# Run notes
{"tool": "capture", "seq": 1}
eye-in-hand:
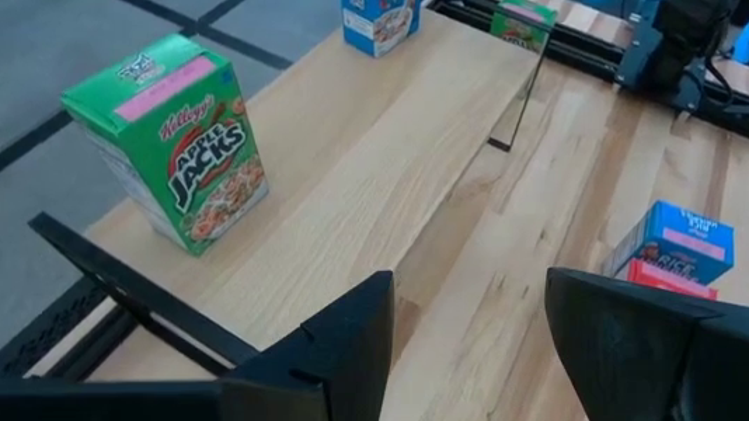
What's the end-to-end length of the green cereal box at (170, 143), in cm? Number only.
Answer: 12.4
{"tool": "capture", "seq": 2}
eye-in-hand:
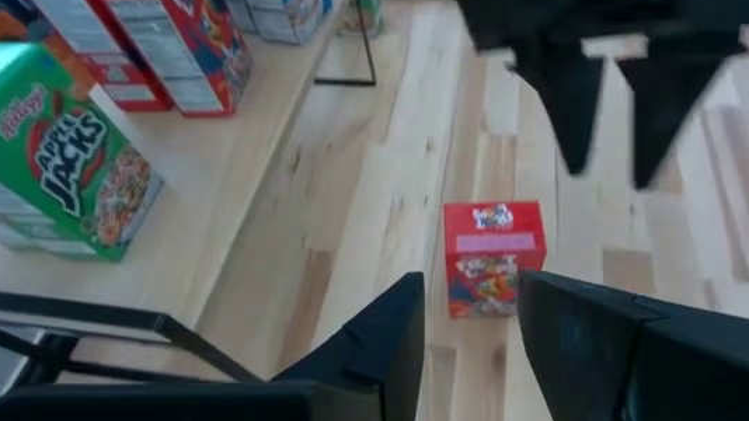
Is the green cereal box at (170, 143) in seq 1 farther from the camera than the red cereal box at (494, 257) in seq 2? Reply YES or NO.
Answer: NO.
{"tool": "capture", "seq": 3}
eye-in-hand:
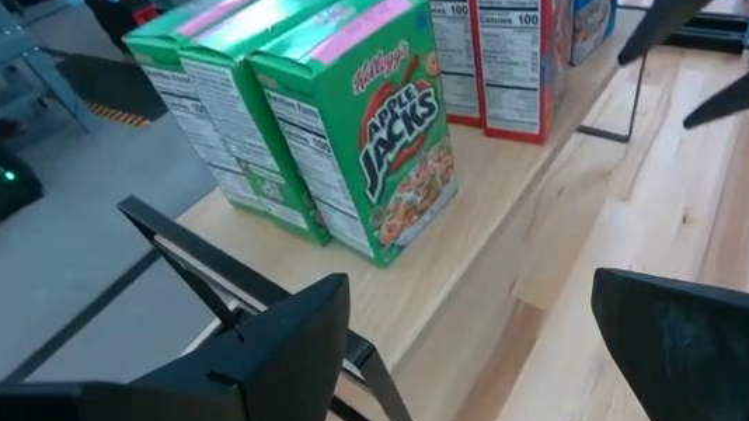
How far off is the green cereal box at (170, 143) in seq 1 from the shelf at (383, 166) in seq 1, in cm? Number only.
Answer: 16.8
